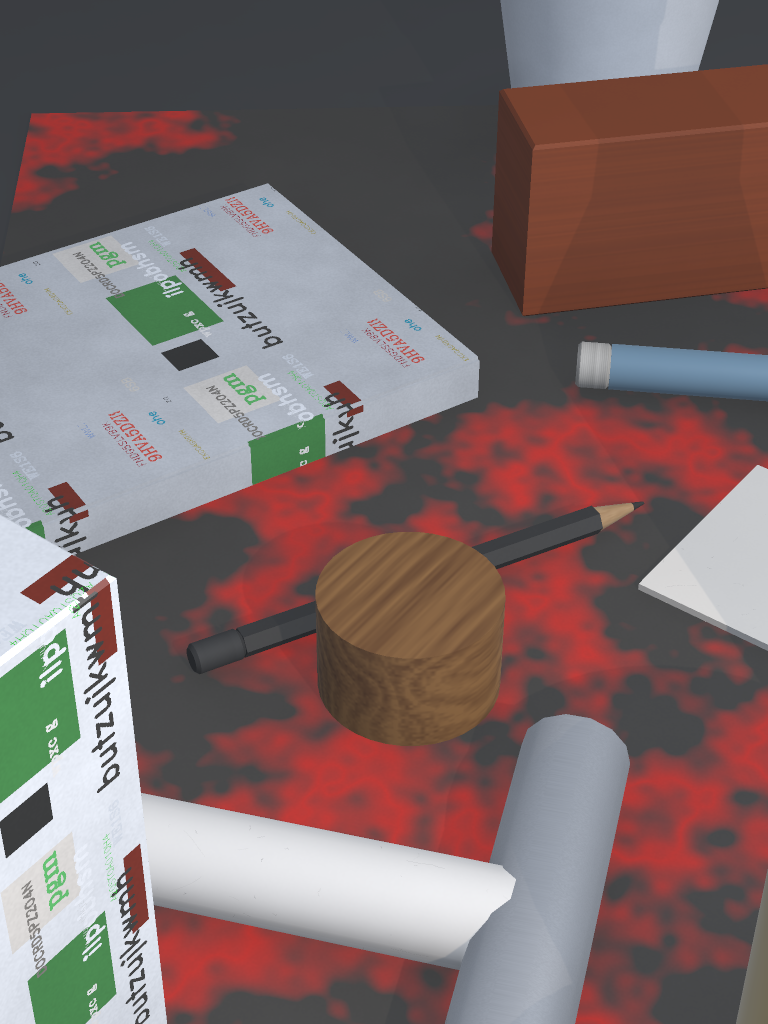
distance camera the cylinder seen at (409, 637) 18.4 inches
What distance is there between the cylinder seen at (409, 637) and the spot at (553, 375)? 6.6 inches
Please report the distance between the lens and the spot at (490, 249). 26.4 inches
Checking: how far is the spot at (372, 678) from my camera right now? 18.5 inches
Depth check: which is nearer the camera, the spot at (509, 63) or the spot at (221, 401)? the spot at (221, 401)
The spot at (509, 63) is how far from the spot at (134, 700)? 13.0 inches
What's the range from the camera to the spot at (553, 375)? 24.0 inches
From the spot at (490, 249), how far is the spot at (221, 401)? 5.7 inches
